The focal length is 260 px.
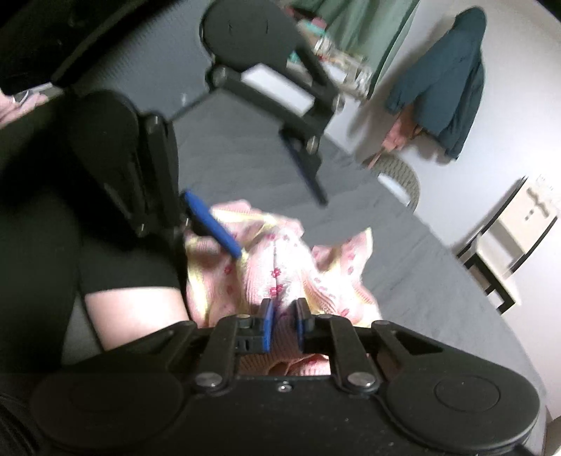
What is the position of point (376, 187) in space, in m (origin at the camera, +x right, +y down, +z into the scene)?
(0.233, -0.148, 0.646)

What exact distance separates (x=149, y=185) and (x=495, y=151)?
179.0 centimetres

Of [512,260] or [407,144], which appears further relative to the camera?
[407,144]

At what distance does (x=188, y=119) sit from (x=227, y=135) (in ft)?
0.306

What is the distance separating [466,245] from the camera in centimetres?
145.3

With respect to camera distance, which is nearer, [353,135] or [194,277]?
[194,277]

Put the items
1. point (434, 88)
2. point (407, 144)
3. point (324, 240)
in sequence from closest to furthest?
point (324, 240) < point (434, 88) < point (407, 144)

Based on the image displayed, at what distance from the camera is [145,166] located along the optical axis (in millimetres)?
143

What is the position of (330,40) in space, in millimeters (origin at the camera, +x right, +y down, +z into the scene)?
(258, -1225, 1213)

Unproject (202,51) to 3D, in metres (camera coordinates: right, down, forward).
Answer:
(-0.043, -0.097, 0.101)

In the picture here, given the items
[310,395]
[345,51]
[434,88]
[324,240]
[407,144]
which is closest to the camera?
[310,395]

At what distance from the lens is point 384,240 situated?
47.7 cm

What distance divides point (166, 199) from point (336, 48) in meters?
1.554

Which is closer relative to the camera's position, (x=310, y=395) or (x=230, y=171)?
(x=310, y=395)

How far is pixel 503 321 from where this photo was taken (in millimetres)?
521

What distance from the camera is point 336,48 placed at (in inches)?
47.06

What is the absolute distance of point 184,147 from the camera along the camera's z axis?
0.403 meters

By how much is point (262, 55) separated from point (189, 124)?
0.423 metres

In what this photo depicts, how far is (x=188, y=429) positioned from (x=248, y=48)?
0.151 m

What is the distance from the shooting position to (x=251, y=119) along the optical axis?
1.983 feet

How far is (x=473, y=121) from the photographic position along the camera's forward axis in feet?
3.941

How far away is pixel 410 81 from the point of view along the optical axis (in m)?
0.988

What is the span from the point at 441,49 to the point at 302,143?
1386mm
